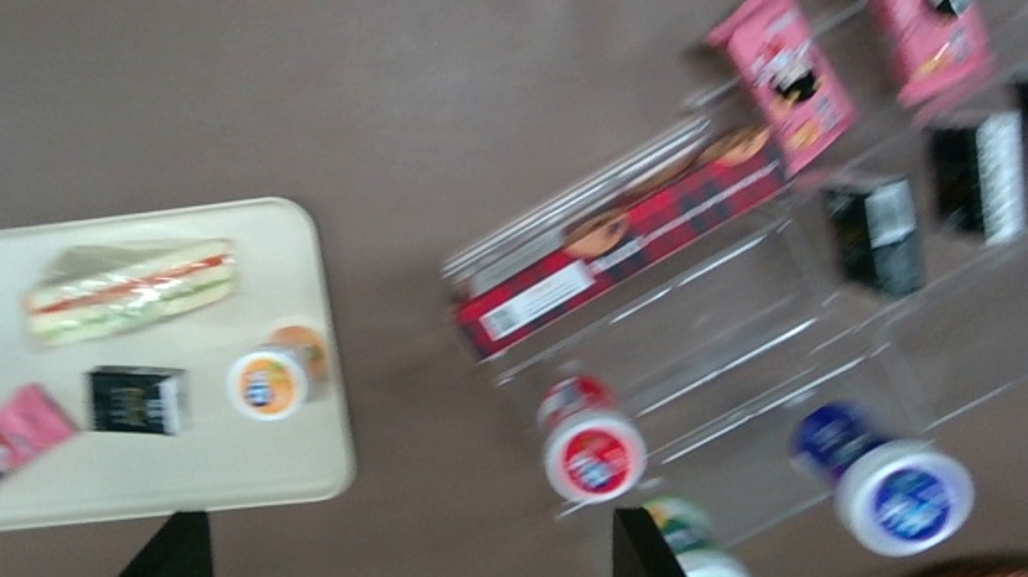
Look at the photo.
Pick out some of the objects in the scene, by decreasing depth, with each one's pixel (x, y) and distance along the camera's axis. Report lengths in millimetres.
1. small black box: [139, 400], 567 mm
2. orange-labeled white bottle: [273, 380], 503 mm
3. wrapped sandwich: [95, 291], 500 mm
4. red cookie box: [666, 221], 448 mm
5. red-labeled white bottle: [594, 452], 415 mm
6. small black box: [872, 215], 412 mm
7. small black box: [976, 158], 407 mm
8. blue bottle white lid: [903, 497], 350 mm

